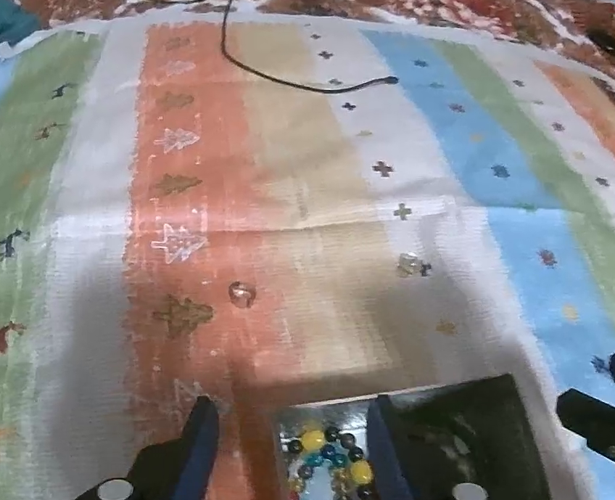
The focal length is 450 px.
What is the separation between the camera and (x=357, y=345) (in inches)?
11.93

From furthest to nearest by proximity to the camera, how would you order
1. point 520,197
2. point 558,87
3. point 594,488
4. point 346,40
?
point 558,87 → point 346,40 → point 520,197 → point 594,488

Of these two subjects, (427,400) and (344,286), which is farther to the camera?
(344,286)

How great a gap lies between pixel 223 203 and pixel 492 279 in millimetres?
234

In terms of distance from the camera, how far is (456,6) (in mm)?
765

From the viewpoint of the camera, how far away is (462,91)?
55.9 cm

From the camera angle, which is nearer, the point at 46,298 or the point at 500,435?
the point at 500,435

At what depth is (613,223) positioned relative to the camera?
0.45 metres

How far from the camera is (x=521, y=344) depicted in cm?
31.9

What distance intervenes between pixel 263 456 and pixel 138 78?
0.43m

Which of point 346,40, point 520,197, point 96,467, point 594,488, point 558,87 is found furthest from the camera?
point 558,87

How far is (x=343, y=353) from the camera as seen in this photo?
11.68 inches

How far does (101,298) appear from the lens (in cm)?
28.9

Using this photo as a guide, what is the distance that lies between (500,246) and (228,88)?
32.8cm

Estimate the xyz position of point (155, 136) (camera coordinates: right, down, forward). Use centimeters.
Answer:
(-14.6, -11.3, 40.7)

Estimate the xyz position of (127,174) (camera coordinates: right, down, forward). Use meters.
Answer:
(-0.158, -0.070, 0.369)

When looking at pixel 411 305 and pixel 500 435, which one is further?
pixel 411 305

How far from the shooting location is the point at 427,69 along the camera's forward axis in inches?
22.86

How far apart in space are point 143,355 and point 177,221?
11.9cm

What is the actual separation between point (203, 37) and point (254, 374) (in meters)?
0.47

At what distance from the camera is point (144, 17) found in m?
0.58

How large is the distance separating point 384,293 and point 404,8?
63.1cm

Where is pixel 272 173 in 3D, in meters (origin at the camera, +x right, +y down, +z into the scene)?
(-0.031, -0.069, 0.396)
